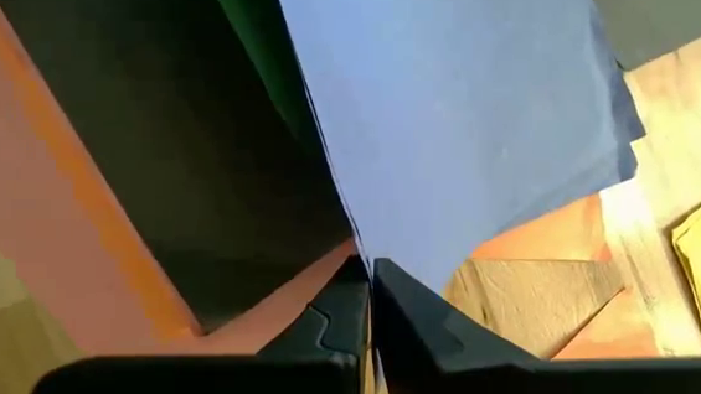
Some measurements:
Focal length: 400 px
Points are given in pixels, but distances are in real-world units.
Operator: What is the distance between point (598, 22) and point (0, 224), measured point to point?
Robot: 360 mm.
Operator: What's the spatial distance between point (675, 286) and point (660, 105)?
Robot: 137 mm.
Operator: what is distance of point (164, 166) to the camera
Robot: 150 mm.
Operator: Quick one: depth of point (675, 286)?
Robot: 295 mm.
Operator: Which lies at the greater depth: point (660, 105) or point (611, 171)?
Robot: Point (660, 105).
Operator: Estimate the real-world distance between point (611, 171) and point (164, 166).
Robot: 277 mm.
Operator: What is the depth value of point (598, 22)?
Robot: 293 mm.
